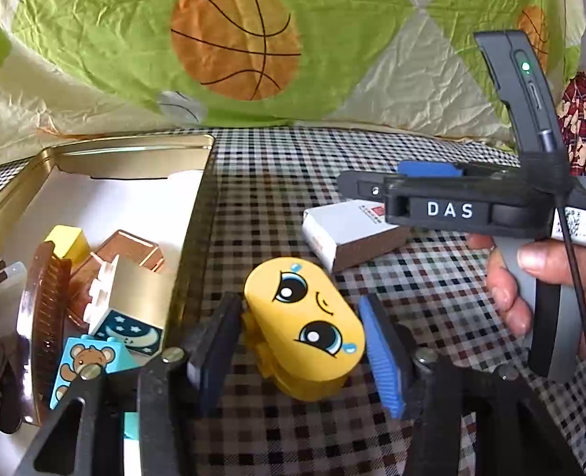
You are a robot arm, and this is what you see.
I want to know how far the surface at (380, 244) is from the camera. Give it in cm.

20.5 cm

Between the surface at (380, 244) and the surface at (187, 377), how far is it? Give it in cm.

16.7 cm

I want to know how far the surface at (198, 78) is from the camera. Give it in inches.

11.2 in

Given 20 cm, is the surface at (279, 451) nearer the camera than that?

yes

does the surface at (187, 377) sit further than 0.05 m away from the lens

yes

